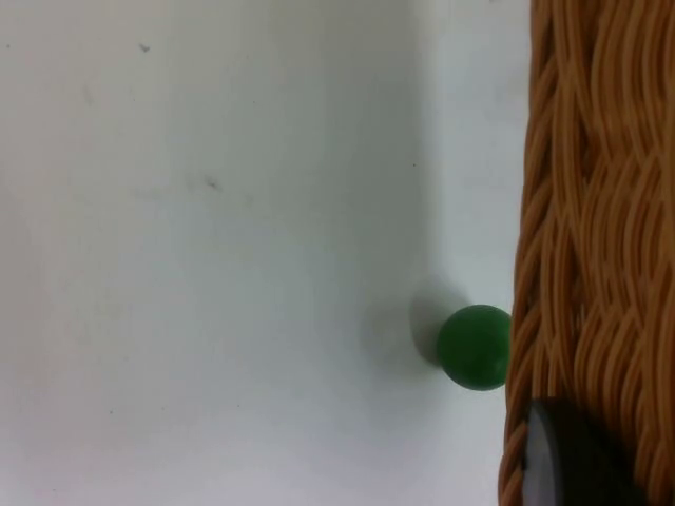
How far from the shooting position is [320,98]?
307 millimetres

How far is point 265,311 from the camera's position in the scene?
0.29 meters

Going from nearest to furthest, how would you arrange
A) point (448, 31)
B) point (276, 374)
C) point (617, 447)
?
point (617, 447) → point (276, 374) → point (448, 31)

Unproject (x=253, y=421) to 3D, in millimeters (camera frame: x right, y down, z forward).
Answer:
(-40, 71, 292)

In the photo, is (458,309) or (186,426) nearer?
(186,426)

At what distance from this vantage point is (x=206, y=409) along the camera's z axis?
0.920 feet

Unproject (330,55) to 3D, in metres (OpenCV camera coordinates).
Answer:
(-0.005, -0.100, 0.309)

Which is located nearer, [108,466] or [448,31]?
[108,466]

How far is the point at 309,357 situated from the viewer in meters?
0.31

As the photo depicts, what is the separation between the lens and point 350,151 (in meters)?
0.32

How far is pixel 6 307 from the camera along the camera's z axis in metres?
0.24

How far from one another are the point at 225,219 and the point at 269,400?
0.09 meters

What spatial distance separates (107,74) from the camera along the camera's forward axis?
10.14 inches

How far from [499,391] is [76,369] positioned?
0.23 meters

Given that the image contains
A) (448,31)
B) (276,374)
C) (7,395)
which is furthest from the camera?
(448,31)

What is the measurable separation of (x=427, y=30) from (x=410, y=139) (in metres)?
0.06

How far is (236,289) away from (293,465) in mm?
88

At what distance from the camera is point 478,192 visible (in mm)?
359

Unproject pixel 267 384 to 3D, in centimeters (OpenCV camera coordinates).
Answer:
(-3.4, 5.5, 29.5)

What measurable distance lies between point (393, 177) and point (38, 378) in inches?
7.32

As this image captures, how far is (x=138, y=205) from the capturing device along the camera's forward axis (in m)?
0.26

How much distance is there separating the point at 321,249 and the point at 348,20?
0.11 meters
